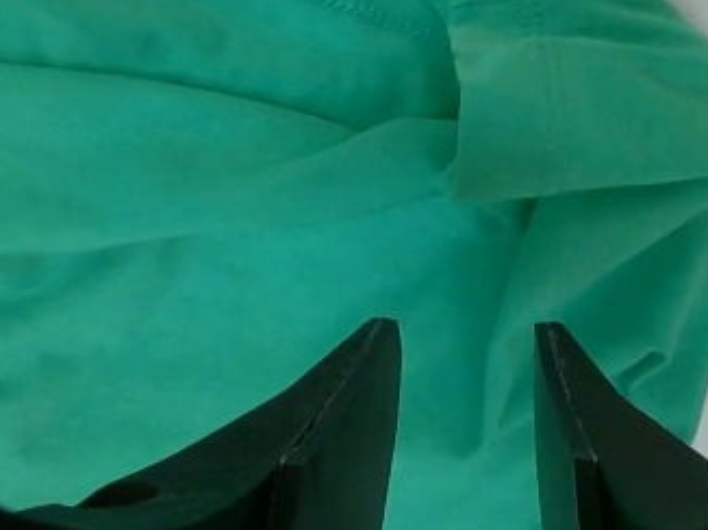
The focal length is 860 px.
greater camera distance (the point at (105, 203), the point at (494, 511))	the point at (494, 511)
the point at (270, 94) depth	199 mm
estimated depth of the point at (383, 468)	128 mm
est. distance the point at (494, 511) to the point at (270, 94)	131 mm
